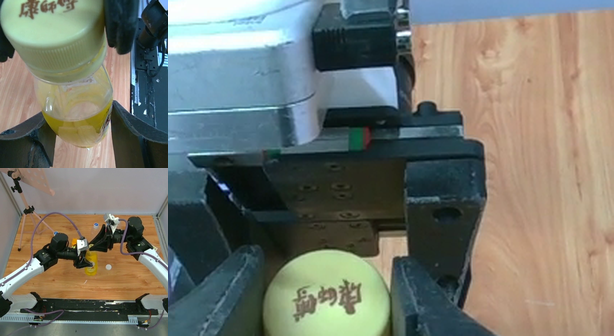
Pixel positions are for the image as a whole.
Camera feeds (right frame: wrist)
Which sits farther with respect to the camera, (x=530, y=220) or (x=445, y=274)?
(x=530, y=220)

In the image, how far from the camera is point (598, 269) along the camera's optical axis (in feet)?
1.722

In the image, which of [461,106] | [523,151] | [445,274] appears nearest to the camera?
[445,274]

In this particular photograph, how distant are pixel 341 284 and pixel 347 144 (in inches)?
1.81

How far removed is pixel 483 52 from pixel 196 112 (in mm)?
640

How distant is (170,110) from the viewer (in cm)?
11.8

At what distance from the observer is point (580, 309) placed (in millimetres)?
506

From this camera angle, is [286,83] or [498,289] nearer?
[286,83]

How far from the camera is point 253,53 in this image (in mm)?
113

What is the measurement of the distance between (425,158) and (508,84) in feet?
1.779

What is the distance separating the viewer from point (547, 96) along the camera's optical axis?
0.668 metres

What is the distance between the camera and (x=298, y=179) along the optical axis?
0.178 metres

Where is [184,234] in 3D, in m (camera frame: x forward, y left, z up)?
(0.175, 0.060, -0.019)

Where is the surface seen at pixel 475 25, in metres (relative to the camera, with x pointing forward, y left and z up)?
(0.768, -0.102, 0.173)

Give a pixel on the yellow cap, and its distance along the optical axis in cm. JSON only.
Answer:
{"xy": [326, 309], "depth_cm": 13.4}

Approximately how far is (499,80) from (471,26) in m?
0.104

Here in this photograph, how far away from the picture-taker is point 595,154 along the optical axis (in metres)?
0.606

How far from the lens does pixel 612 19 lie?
730mm
